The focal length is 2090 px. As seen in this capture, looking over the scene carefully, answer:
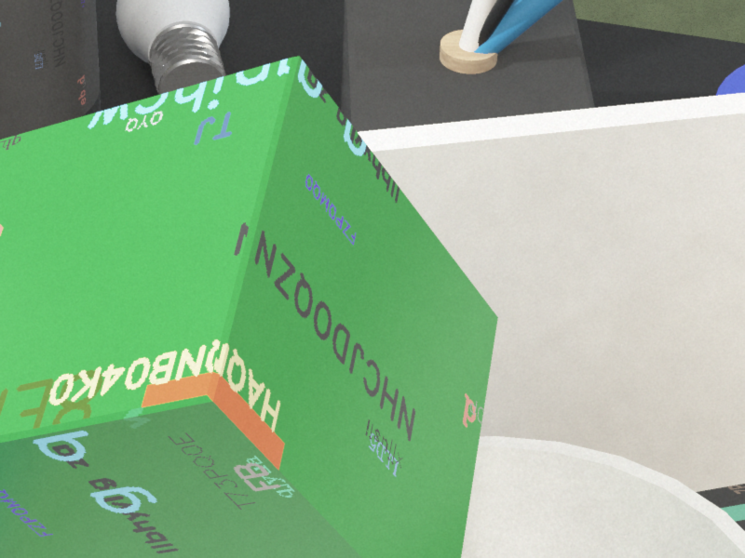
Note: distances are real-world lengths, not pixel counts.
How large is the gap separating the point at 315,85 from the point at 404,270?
3.7 cm

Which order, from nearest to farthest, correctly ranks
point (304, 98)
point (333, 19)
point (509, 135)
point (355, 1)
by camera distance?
point (304, 98), point (509, 135), point (355, 1), point (333, 19)

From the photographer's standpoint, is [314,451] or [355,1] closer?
[314,451]

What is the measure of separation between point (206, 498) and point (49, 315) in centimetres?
3.9

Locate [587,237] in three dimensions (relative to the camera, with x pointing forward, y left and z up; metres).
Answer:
(0.495, -0.051, 0.010)

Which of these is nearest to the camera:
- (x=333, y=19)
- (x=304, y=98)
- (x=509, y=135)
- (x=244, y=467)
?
(x=244, y=467)

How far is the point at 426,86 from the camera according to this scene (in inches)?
26.04

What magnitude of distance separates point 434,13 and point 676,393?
20.7 cm

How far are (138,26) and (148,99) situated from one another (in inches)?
16.64

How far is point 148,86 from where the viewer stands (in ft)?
2.588

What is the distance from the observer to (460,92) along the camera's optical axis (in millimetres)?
659

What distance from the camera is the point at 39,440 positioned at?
0.318m

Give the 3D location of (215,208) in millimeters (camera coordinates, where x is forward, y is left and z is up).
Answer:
(329, 25, 11)

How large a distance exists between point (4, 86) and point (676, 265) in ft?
0.863

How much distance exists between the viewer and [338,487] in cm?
32.9

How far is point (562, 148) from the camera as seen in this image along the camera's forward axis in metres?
0.477

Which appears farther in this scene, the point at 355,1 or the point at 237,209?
the point at 355,1

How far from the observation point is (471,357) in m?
0.379

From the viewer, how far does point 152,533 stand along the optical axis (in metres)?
0.335

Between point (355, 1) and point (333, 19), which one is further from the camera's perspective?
point (333, 19)

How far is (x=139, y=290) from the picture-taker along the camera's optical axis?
1.068 ft

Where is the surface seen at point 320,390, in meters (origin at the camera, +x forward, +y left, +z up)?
(0.330, 0.008, -0.018)

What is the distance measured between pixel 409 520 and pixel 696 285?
186 millimetres
